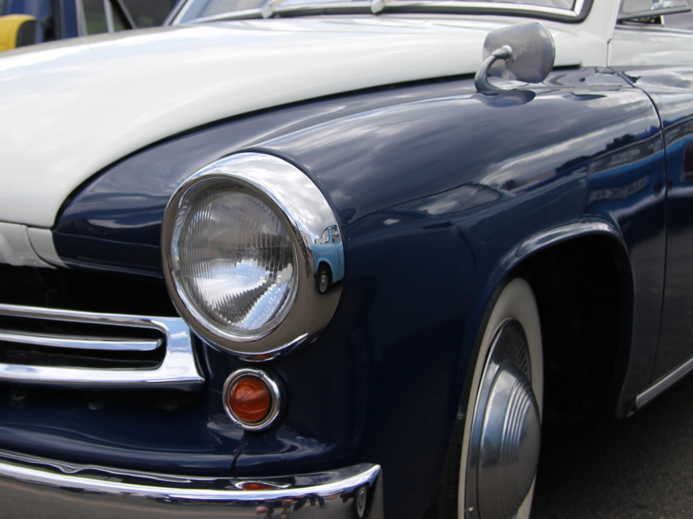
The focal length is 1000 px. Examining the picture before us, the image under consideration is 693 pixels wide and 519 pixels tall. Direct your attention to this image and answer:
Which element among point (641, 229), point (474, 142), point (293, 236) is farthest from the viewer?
point (641, 229)

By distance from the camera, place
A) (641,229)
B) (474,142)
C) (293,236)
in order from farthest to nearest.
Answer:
(641,229), (474,142), (293,236)

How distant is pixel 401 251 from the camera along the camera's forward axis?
145 centimetres

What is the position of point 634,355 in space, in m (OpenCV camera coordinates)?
(0.59, 0.19, 2.12)

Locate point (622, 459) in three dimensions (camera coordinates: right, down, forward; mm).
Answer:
(731, 530, 2774)

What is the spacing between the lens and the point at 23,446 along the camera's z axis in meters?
1.47

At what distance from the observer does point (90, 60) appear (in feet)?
7.00

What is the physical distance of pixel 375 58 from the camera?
81.2 inches

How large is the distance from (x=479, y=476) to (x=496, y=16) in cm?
130

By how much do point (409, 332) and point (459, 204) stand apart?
0.76 ft

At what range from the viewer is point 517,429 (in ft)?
5.95

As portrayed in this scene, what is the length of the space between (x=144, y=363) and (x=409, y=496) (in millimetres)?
440

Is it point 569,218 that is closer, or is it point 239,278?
point 239,278

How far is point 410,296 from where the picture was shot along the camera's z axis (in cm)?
145

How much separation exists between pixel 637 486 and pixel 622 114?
100 centimetres

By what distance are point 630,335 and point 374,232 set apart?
0.86 meters

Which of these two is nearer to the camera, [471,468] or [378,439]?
[378,439]

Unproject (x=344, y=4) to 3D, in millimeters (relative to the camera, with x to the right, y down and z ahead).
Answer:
(-4, -705, 2732)

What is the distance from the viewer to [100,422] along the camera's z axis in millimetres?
1483

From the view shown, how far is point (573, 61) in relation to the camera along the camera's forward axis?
238 centimetres

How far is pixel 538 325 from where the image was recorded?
196 cm

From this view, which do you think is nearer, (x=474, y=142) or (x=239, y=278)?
(x=239, y=278)

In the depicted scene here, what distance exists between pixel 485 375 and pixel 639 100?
0.83 m
